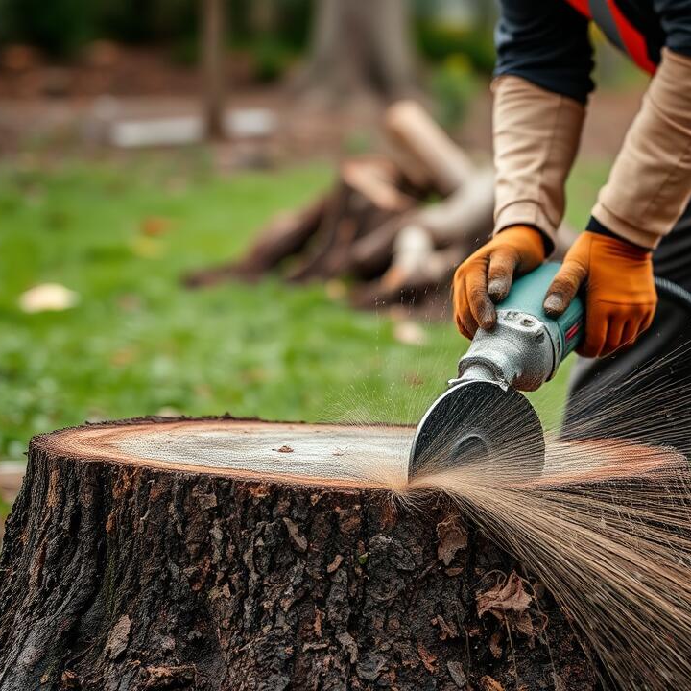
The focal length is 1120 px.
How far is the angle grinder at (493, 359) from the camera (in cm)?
189.0
